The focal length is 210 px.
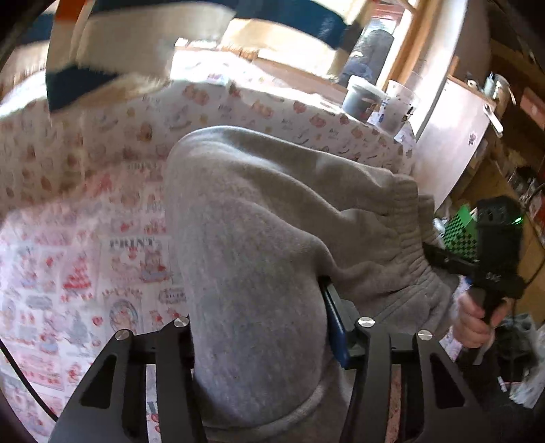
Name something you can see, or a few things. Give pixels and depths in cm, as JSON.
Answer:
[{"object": "pants", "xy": [273, 239], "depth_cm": 9.0}]

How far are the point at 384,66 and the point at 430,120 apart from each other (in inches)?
12.46

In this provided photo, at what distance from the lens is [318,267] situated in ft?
0.333

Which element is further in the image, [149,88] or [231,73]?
[231,73]

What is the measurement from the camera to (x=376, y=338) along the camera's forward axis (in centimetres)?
6.3

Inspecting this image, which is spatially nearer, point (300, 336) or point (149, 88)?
point (300, 336)

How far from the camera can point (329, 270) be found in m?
0.109

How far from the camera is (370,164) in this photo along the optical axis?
56.5 cm

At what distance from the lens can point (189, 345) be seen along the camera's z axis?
0.069m

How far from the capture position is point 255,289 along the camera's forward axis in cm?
7.7

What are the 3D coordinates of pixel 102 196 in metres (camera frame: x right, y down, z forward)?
(-0.234, -0.043, 0.217)

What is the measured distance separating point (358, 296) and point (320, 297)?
5.7cm

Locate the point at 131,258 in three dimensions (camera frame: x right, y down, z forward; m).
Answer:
(-0.143, 0.032, 0.178)

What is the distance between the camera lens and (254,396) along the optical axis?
0.053m

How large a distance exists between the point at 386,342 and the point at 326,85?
610mm

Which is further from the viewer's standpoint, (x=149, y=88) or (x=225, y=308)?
(x=149, y=88)

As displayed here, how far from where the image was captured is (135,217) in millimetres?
216

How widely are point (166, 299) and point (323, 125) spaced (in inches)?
16.74
